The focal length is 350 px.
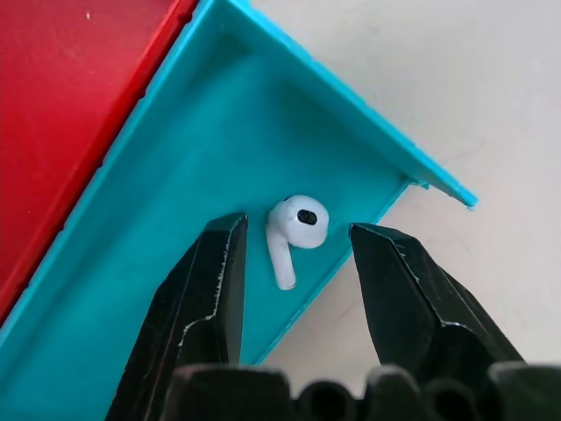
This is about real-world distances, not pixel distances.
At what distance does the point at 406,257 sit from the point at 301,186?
0.05 m

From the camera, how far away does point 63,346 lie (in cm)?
12.3

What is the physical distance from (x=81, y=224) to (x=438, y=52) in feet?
0.39

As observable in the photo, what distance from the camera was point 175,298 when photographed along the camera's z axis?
6.6 centimetres

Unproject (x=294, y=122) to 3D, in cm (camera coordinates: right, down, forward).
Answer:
(0.5, -2.8, 10.8)

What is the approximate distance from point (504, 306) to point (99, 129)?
0.15 metres

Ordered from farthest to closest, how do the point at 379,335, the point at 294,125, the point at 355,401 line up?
the point at 294,125, the point at 379,335, the point at 355,401

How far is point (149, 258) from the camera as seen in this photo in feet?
0.39

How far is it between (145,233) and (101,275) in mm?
22

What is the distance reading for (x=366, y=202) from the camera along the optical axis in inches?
4.63

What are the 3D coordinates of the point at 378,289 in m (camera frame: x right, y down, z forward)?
(0.025, 0.019, 0.084)

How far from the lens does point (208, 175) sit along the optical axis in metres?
0.11

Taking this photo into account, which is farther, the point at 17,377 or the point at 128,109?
the point at 17,377

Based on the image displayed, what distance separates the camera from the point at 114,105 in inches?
3.17

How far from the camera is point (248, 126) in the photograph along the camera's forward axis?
10.7 cm

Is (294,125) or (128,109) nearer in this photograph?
(128,109)

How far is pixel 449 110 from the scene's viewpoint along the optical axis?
0.12 metres

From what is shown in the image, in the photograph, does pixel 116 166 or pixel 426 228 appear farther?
pixel 426 228

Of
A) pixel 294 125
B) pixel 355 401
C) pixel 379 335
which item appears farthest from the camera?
pixel 294 125

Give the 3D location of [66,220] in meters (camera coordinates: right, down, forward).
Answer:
(-0.051, 0.002, 0.083)

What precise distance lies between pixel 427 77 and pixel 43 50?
0.365 feet

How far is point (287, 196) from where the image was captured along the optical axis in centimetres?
11.2

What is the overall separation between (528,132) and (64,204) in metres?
0.15
